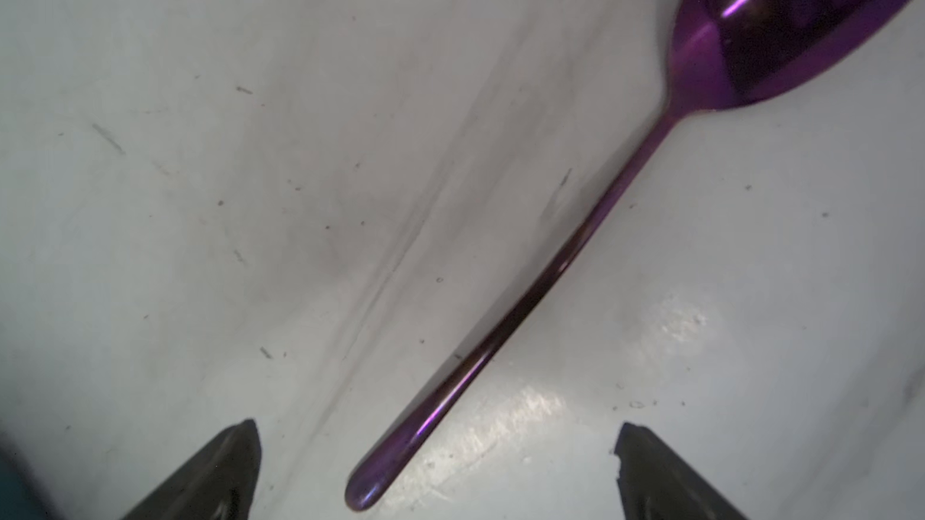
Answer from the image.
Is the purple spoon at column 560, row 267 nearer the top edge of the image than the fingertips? Yes.
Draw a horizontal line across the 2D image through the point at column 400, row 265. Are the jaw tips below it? Yes.
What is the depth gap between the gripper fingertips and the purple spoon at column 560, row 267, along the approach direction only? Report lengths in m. About 0.036 meters.
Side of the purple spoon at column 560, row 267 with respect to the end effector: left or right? Right.
